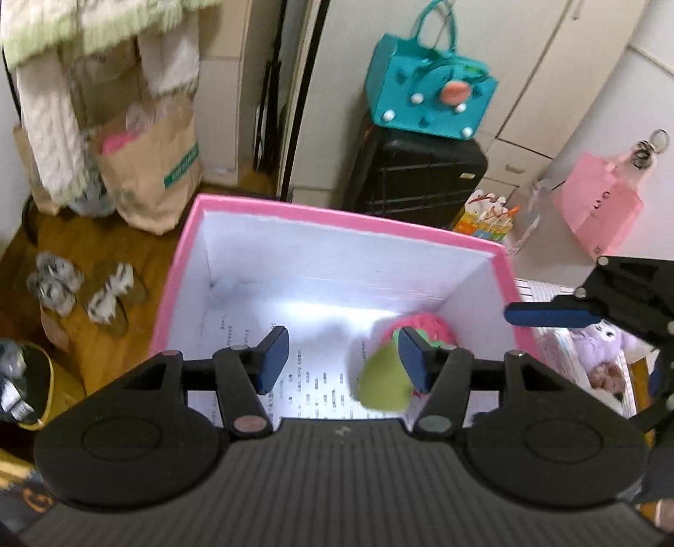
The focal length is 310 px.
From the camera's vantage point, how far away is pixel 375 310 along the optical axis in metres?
0.267

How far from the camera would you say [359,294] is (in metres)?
0.246

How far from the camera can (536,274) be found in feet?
3.707

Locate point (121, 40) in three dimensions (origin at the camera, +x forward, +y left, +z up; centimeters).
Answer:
(35.6, 39.5, 39.8)

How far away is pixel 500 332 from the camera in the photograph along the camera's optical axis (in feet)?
0.636

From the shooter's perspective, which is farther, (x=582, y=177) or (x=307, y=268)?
(x=582, y=177)

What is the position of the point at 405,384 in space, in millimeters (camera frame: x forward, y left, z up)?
(201, -44, -85)

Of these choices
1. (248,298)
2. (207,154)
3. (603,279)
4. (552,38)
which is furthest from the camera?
(207,154)

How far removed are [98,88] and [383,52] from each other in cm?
91.5

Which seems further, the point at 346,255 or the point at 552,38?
the point at 552,38

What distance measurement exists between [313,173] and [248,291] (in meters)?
0.864

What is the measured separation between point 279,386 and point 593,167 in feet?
3.740

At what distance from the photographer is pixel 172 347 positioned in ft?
0.420

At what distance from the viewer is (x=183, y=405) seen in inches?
2.45

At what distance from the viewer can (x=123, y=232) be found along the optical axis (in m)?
0.944

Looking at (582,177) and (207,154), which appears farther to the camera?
(207,154)

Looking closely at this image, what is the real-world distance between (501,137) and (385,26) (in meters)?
0.585

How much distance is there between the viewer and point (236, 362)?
93mm

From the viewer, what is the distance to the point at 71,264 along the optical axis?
78.0cm

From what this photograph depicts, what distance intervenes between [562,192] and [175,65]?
1.336m

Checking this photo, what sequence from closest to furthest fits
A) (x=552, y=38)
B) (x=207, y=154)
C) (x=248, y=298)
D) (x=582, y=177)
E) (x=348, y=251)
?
1. (x=348, y=251)
2. (x=248, y=298)
3. (x=552, y=38)
4. (x=582, y=177)
5. (x=207, y=154)

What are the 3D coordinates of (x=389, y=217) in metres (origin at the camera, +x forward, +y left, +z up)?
(0.914, -0.146, 0.126)

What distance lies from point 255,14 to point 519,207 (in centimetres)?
118.8
